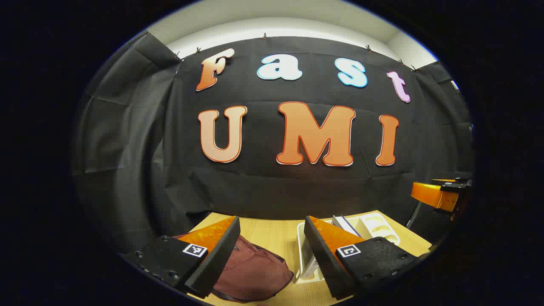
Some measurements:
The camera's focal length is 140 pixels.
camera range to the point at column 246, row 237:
55 cm
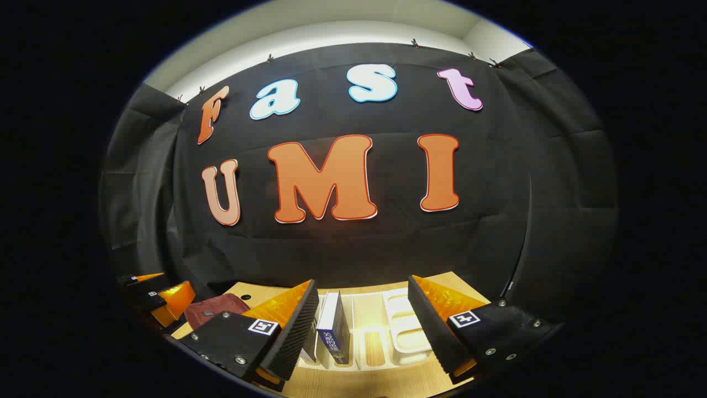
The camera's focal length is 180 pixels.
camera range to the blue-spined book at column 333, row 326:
26 cm
